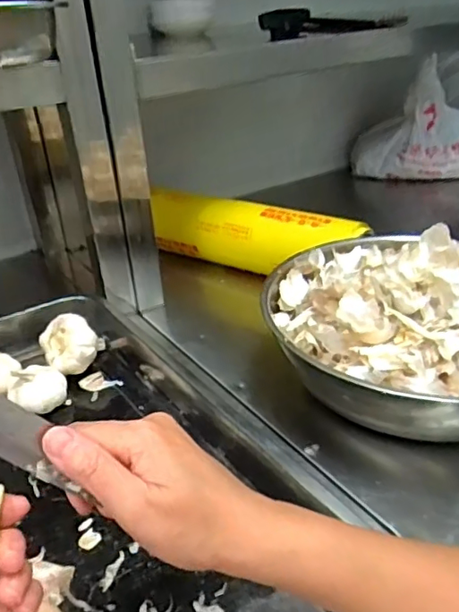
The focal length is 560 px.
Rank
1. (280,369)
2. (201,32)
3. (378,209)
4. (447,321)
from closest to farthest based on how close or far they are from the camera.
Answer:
(447,321) → (280,369) → (201,32) → (378,209)

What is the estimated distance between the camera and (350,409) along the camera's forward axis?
1.658 feet

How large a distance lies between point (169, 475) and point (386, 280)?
1.058 feet

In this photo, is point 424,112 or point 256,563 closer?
point 256,563

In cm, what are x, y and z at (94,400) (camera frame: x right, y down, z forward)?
(-14.1, 9.9, 58.3)

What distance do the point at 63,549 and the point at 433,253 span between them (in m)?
0.411

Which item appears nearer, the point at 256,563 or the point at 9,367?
the point at 256,563

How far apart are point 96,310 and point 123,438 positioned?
396 millimetres

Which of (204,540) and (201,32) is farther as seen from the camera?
(201,32)

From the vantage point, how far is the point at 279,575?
10.69 inches

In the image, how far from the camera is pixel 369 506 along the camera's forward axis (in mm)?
454

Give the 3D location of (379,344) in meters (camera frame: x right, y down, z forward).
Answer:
(0.131, 0.034, 0.486)

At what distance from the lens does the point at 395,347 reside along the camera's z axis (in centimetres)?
47.7

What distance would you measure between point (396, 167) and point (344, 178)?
0.146 metres

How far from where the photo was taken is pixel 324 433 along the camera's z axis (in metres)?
0.598

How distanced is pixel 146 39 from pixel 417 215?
66.6 cm

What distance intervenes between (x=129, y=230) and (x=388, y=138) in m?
0.749

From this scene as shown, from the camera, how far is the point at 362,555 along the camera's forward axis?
0.272 metres

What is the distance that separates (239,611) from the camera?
14.82 inches

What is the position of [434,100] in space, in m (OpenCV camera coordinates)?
(0.417, -0.417, 1.153)

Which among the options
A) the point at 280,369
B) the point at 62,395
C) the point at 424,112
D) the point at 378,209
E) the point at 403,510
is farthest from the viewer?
the point at 378,209

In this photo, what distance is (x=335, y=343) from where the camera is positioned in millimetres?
506

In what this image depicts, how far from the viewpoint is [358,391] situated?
476mm
